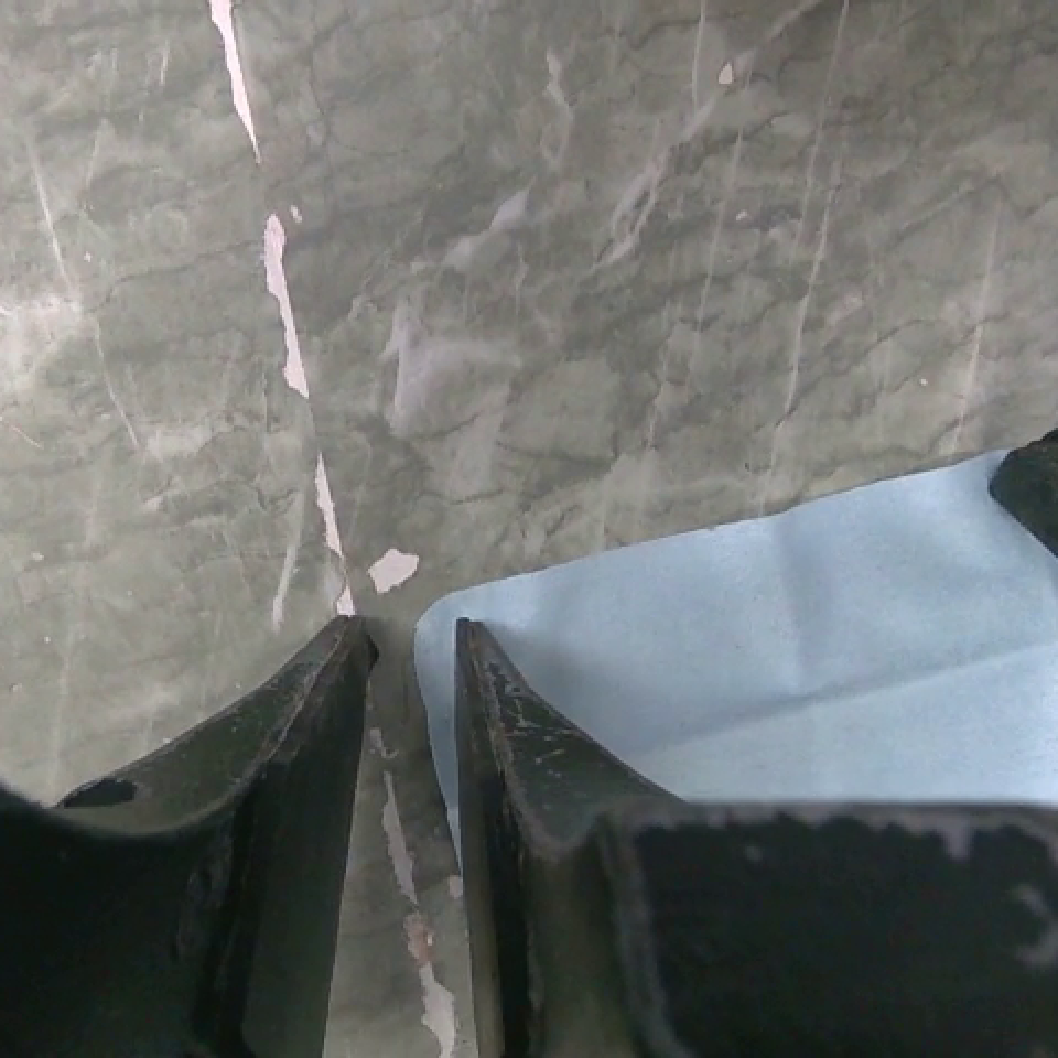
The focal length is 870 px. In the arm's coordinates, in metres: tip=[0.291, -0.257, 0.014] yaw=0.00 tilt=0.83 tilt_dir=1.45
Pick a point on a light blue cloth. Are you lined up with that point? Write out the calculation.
Light blue cloth: pixel (878, 640)
Going straight down, the gripper lands at: (446, 637)
Gap right in the image ≈ 0.083 m
Gap up in the image ≈ -0.002 m
Image right, in the arm's axes = (cos(yaw), sin(yaw)) = (cos(0.00), sin(0.00)) = (1.000, 0.000)
Image up, in the arm's axes = (-sin(yaw), cos(yaw)) = (0.000, 1.000)
Move = gap right · image right + gap up · image up = 0.083 · (1.000, 0.000) + (-0.002) · (0.000, 1.000) = (0.083, -0.002) m
New position = tip + move = (0.291, -0.257) + (0.083, -0.002) = (0.374, -0.259) m
Length of the move = √(0.083² + (-0.002)²) = 0.083 m
Lined up (within 0.02 m)? 0.083 ≥ 0.02, so no
